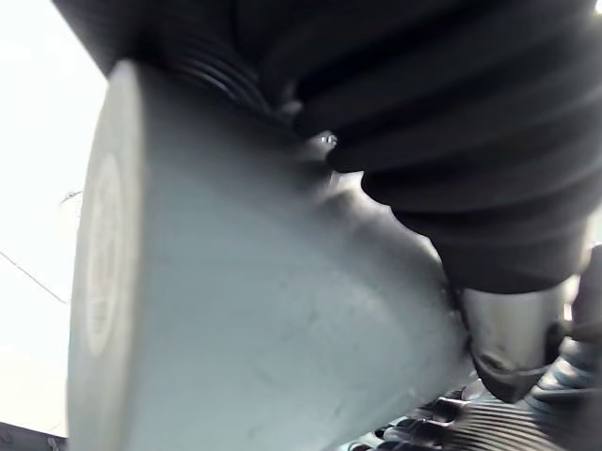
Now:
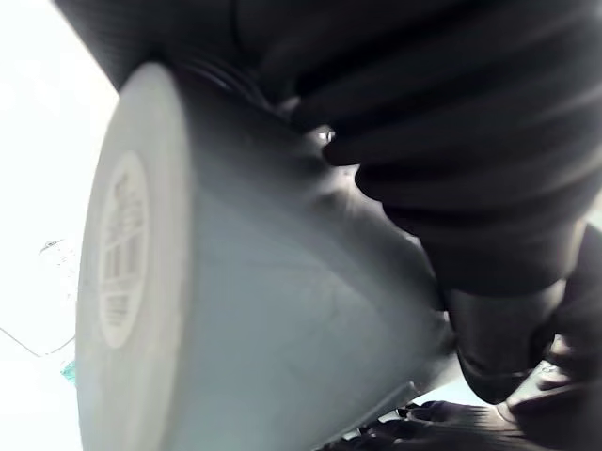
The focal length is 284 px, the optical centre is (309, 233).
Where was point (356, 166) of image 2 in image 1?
on the gripper
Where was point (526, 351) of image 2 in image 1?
on the gripper
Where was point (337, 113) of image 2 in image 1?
on the gripper
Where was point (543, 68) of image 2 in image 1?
on the gripper
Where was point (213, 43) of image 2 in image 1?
on the gripper
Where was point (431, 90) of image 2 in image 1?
on the gripper
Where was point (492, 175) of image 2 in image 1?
on the gripper
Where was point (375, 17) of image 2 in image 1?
on the gripper
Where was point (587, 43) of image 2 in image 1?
on the gripper
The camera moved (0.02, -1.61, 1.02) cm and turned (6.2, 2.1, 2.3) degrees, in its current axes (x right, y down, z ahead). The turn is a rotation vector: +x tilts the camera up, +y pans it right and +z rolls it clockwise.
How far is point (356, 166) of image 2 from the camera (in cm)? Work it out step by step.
Match in image 1: it moves with the camera, so can't triangulate
Depth ≈ 6.7 cm
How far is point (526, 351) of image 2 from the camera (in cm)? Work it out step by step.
Match in image 1: it moves with the camera, so can't triangulate
Depth ≈ 8.1 cm
